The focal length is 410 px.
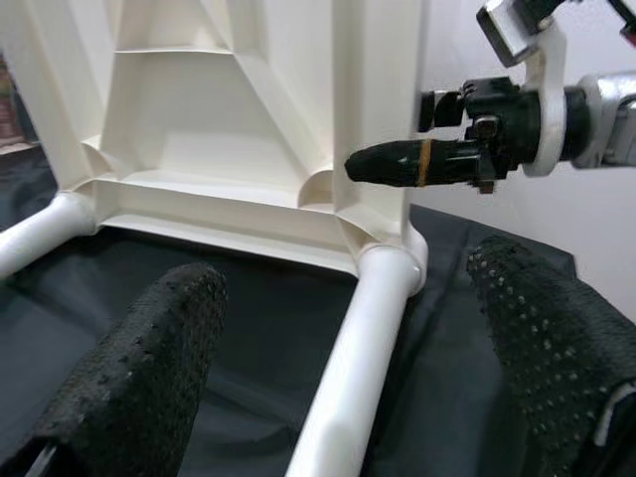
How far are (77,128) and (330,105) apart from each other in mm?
251

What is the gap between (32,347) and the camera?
30.0cm

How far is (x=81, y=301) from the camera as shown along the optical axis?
34.4cm

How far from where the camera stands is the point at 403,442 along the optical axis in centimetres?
23.0

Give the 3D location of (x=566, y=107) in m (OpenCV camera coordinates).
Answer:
(0.155, -0.082, 0.255)

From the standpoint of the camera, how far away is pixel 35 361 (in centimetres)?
28.9

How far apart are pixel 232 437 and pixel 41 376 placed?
0.487 feet

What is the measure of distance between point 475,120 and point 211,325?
0.806 ft

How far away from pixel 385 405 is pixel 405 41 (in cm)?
22.7

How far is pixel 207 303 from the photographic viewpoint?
8.9cm

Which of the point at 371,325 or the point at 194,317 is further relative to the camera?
the point at 371,325

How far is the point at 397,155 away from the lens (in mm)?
275

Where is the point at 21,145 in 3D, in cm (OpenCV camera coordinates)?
(-56.3, -17.3, 75.6)

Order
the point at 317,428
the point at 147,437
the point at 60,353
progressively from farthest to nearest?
the point at 60,353, the point at 317,428, the point at 147,437

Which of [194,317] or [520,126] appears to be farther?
[520,126]

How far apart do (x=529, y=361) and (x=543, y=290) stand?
0.54 inches

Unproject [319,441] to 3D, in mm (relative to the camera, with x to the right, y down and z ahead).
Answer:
(-1, 103, 205)

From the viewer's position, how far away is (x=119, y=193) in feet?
1.32

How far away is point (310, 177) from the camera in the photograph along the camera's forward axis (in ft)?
1.04

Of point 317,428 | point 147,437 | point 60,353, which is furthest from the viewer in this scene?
point 60,353

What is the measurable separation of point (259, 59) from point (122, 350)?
0.882 ft

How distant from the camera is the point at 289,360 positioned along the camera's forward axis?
28.1 centimetres
